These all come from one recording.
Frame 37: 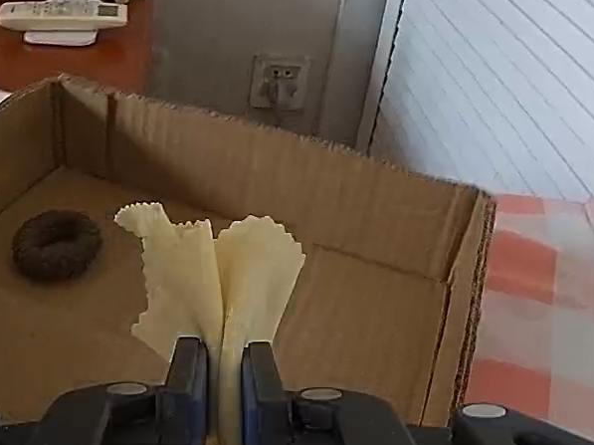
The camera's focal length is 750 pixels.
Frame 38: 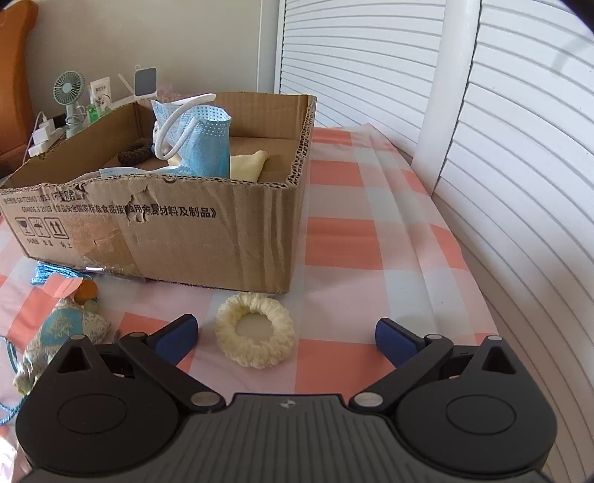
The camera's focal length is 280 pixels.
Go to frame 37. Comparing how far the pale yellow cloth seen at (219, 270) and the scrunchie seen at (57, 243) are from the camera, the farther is the scrunchie.
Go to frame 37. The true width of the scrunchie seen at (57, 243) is 1.8 inches.
